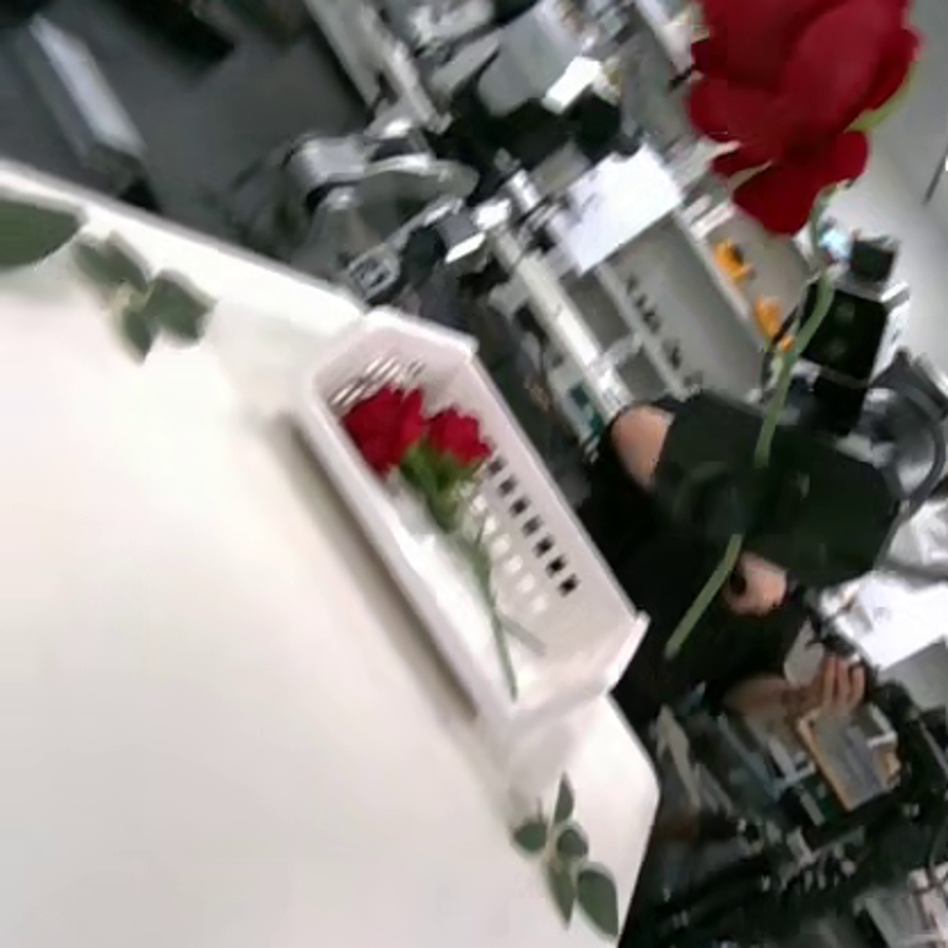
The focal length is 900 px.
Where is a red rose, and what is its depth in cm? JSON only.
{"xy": [387, 426], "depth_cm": 77.7}
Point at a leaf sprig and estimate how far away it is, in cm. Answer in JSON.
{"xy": [558, 840], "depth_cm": 74.7}
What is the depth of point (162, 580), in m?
0.502
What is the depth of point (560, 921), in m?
0.689
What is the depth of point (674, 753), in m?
3.753
